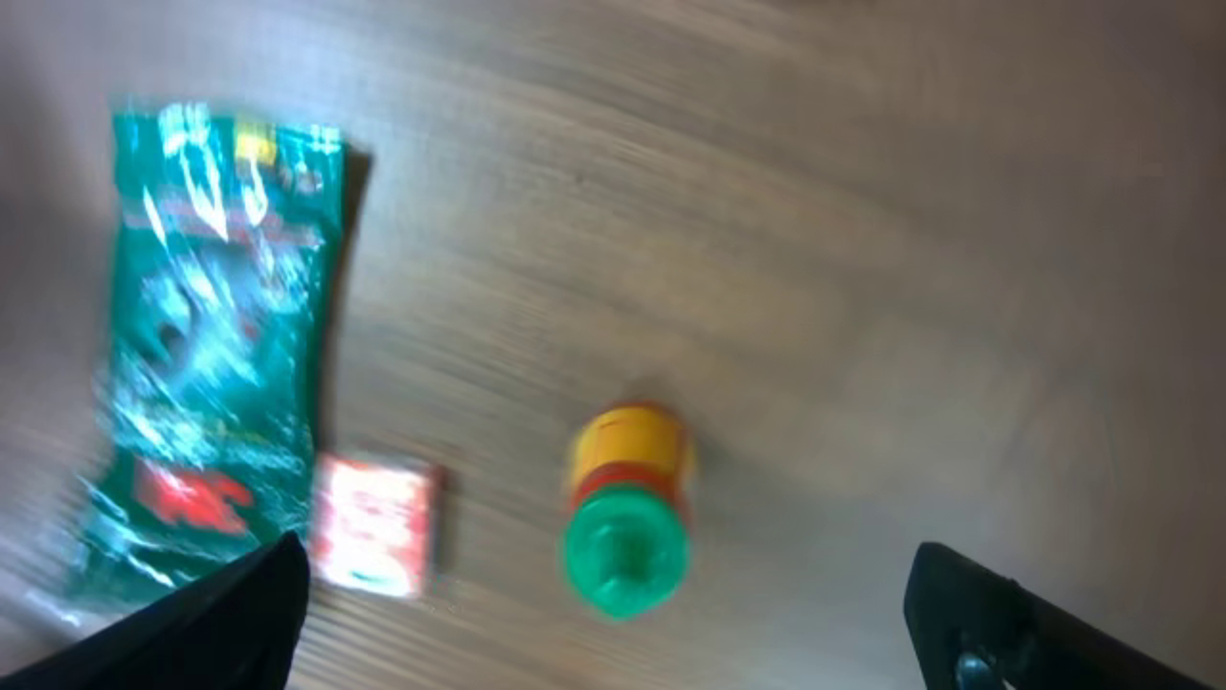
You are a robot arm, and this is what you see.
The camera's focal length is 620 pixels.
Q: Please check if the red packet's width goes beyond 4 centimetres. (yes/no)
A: yes
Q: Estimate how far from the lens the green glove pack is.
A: around 33.4 centimetres
